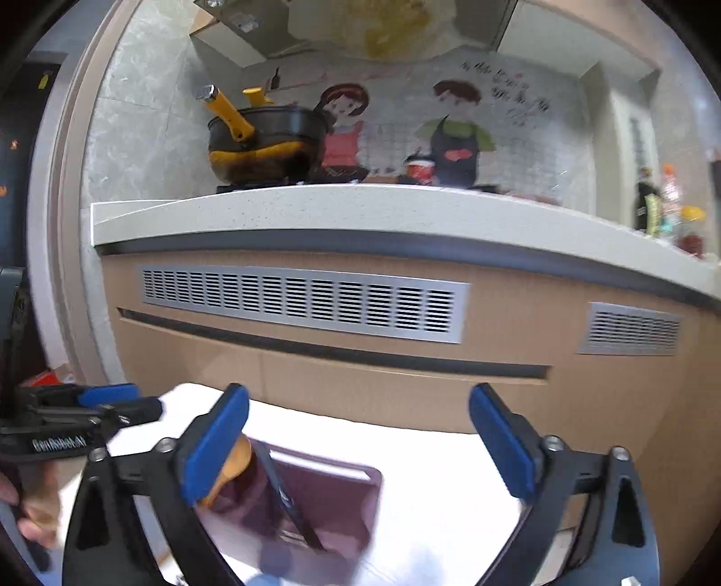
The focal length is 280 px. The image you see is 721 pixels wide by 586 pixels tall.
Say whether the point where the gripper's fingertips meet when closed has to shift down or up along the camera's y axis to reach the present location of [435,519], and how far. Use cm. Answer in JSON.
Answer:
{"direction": "down", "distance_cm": 19.7}

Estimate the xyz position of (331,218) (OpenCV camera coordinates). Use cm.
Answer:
(-3.1, -10.1, 30.8)

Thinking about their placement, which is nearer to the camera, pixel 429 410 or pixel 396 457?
pixel 396 457

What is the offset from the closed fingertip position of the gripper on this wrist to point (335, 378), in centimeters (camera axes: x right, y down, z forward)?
(-3.4, 6.8, 26.3)

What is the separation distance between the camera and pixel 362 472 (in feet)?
0.648

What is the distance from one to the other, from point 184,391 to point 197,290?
18.8cm

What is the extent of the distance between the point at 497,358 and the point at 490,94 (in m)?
0.888

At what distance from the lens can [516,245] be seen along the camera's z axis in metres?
0.272

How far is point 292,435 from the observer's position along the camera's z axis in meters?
0.361

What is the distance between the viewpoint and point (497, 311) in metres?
0.319

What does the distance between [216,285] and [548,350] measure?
50.0 cm

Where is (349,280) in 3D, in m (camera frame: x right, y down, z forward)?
(-0.012, -0.033, 0.348)

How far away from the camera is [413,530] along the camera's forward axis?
8.59 inches

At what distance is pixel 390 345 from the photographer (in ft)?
1.180

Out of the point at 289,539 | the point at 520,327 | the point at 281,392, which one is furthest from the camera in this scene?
the point at 281,392

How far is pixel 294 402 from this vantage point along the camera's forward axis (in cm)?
42.1

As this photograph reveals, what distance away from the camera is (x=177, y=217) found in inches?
13.79

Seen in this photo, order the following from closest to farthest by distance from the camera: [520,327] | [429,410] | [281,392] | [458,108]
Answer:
[520,327] → [429,410] → [281,392] → [458,108]

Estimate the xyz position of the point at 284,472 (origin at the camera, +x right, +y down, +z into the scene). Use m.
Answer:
(-0.061, 0.136, 0.191)

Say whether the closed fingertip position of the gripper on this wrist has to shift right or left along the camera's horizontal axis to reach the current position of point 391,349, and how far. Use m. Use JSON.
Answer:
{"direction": "right", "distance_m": 0.042}

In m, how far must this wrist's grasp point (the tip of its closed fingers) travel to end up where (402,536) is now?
0.222

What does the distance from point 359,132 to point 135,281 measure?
79.1cm

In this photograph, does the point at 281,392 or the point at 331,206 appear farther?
the point at 281,392

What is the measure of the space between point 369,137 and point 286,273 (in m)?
0.683

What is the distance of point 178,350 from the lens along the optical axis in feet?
1.498

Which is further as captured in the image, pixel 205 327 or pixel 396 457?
pixel 205 327

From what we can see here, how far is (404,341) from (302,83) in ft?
3.295
